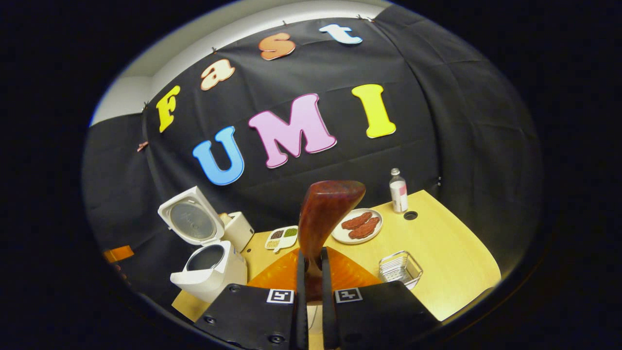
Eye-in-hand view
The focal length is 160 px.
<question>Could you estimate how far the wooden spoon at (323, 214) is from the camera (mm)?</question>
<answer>88</answer>
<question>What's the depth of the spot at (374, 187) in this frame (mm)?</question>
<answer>735</answer>
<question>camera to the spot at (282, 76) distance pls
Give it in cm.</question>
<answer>59.0</answer>
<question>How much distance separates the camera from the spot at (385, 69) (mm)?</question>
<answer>551</answer>
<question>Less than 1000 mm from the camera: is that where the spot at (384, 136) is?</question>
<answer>Yes</answer>
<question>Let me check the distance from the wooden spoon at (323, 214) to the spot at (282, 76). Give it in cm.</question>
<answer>78.8</answer>
